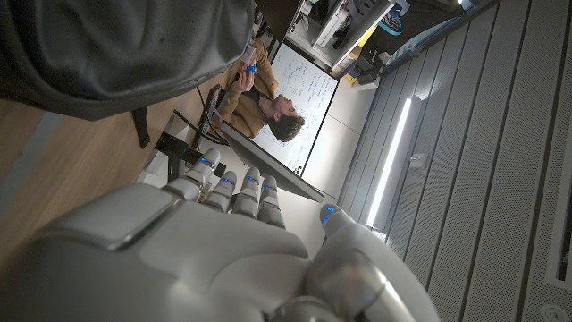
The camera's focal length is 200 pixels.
- further back: the point at (227, 29) or the point at (475, 163): the point at (475, 163)
- the point at (394, 173) depth estimate: 1.85 m
- the point at (341, 64) distance to camera: 2.24 m
- true distance the point at (291, 95) to the point at (475, 163): 1.59 m
- estimated 3D distance, the point at (412, 49) to the point at (341, 64): 0.82 m
